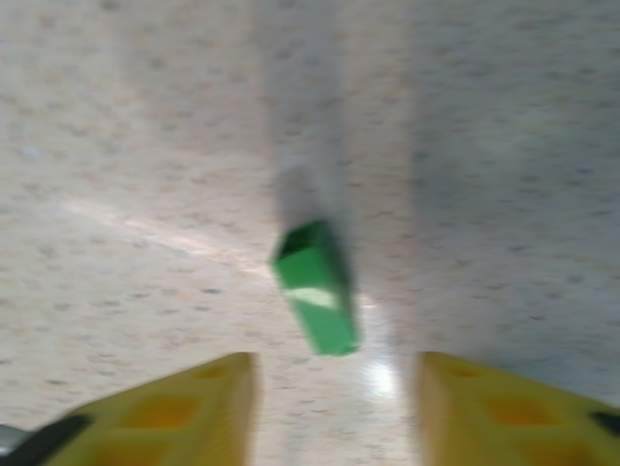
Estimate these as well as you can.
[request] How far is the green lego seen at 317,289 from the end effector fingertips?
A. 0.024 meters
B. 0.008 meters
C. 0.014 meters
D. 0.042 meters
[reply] D
